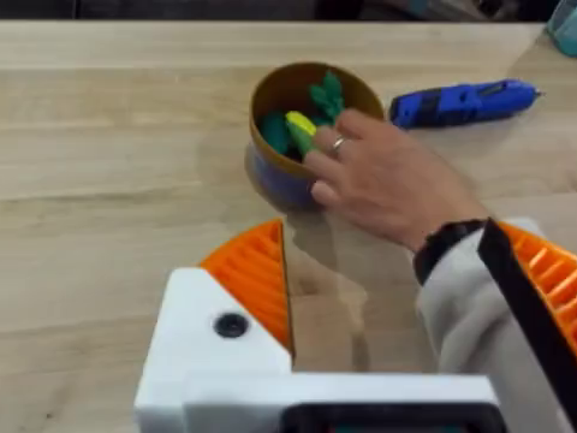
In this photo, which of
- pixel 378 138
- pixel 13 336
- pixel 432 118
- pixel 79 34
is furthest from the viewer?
pixel 432 118

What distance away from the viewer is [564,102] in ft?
2.246

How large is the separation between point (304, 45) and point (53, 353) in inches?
18.62

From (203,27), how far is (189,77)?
0.235 feet

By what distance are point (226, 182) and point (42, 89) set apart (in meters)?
0.227

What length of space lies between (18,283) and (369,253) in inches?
15.34

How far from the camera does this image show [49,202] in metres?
0.477

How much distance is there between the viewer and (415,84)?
61.7 cm

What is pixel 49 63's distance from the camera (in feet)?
1.607

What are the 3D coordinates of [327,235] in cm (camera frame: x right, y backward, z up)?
(4.6, -51.6, -2.2)

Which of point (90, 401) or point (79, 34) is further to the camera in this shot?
point (79, 34)

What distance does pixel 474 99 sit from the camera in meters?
0.574

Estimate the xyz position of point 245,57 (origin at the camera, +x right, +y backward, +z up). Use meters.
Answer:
(-0.054, -0.557, 0.202)

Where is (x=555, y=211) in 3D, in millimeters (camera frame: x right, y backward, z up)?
(397, -655, 8)

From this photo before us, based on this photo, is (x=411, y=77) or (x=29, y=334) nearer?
(x=29, y=334)

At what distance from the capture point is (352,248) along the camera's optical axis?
0.521 m

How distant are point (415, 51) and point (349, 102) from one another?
0.225 m

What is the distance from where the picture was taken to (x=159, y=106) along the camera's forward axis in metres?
0.521

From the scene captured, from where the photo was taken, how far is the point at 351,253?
51.9 centimetres

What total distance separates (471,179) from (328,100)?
27.7cm

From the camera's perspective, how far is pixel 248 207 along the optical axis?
53.5 cm

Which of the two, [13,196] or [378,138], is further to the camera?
[13,196]

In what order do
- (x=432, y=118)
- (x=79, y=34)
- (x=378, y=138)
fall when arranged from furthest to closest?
(x=432, y=118)
(x=79, y=34)
(x=378, y=138)
